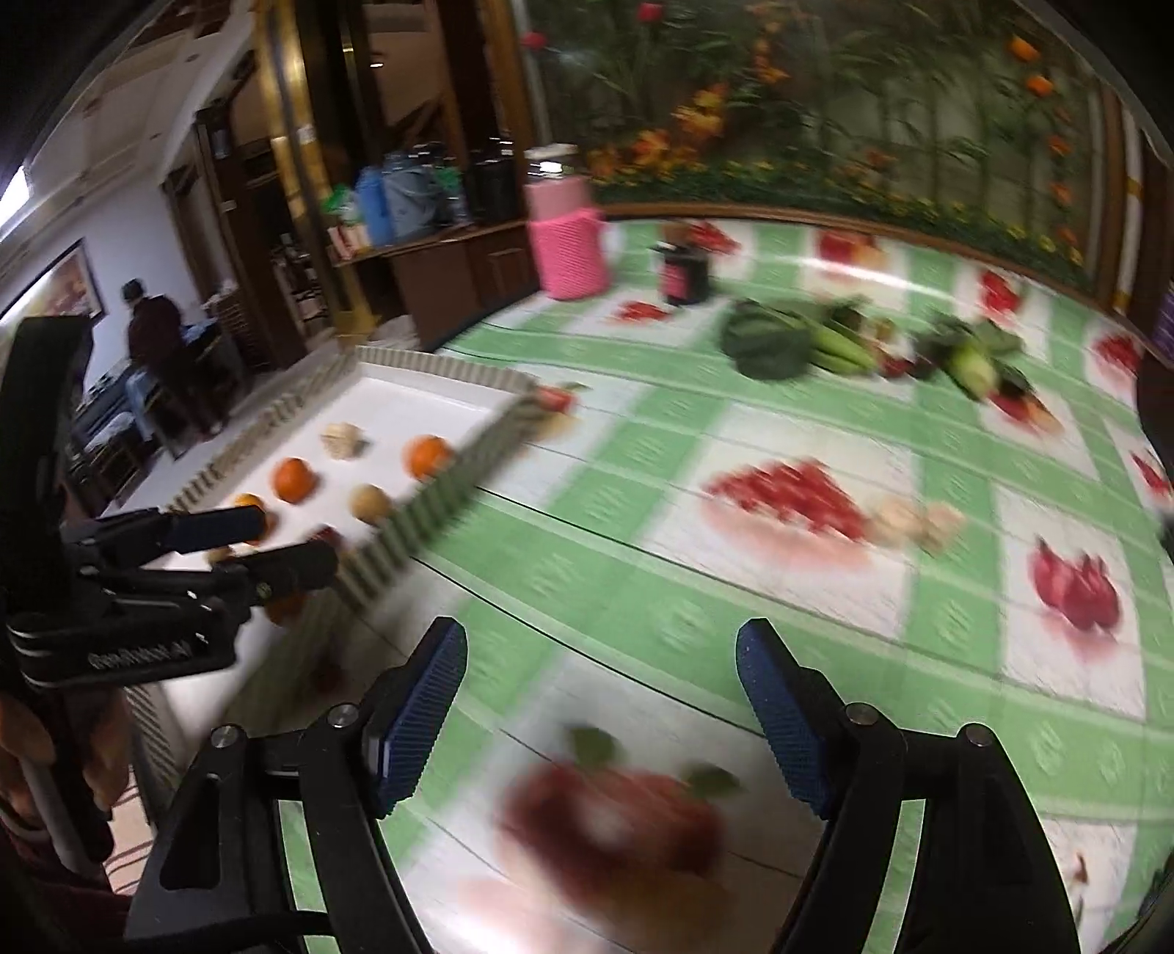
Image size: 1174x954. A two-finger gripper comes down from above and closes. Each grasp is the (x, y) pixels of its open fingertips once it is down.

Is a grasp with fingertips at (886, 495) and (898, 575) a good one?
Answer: Yes

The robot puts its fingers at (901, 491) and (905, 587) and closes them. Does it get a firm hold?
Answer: Yes

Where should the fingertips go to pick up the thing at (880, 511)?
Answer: [[864, 486], [960, 591]]

